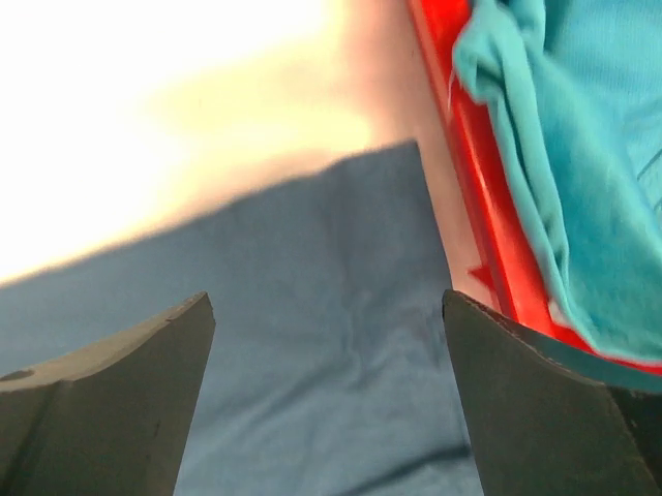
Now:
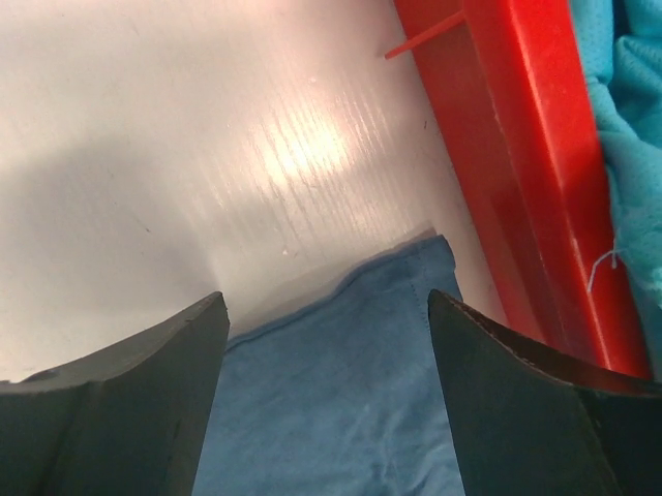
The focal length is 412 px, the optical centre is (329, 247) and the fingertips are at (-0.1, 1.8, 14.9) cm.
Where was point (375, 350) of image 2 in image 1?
[353, 230]
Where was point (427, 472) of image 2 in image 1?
[388, 355]
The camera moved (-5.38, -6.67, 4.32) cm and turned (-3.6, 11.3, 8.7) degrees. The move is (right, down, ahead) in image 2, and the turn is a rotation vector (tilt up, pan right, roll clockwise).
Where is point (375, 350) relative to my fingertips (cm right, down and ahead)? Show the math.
In image 1: (353, 230)
Lens distortion: small
Without the rotation = (353, 230) rotated by (3.6, -11.3, -8.7) degrees = (267, 206)
Disparity in y = 206 - 350 = -144 px
Pixels from centre = 206 - 247 = -41 px
Depth = (focal length · move down - pixels from centre · move ahead) / disparity = (412 · (-6.67) - (-41) · 4.32) / (-144) = (-2748.04 - (-177.12)) / (-144) = -2570.92 / (-144) = 17.9 cm
Right of the camera = (x - centre x) · depth / focal length = (375 - 329) · 17.9 / 412 = 2.0 cm
Down from the camera = (y - centre y) · depth / focal length = (350 - 247) · 17.9 / 412 = 4.5 cm
Offset = (right, down, depth) - fingertips = (2.0, 4.5, 17.9) - (-0.1, 1.8, 14.9) = (2.1, 2.7, 3.0) cm
Between the fingers? no
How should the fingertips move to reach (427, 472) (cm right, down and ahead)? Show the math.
In image 1: (388, 355)
Lens distortion: small
Without the rotation = (388, 355) rotated by (3.6, -11.3, -8.7) degrees = (320, 323)
Disparity in y = 323 - 472 = -149 px
Pixels from centre = 323 - 247 = 76 px
Depth = (focal length · move down - pixels from centre · move ahead) / disparity = (412 · (-6.67) - 76 · 4.32) / (-149) = (-2748.04 - 328.32) / (-149) = -3076.36 / (-149) = 20.6 cm
Right of the camera ≈ 5.0 cm
Down from the camera ≈ 11.4 cm
Offset = (right, down, depth) - fingertips = (5.0, 11.4, 20.6) - (-0.1, 1.8, 14.9) = (5.1, 9.6, 5.7) cm
Between the fingers? no
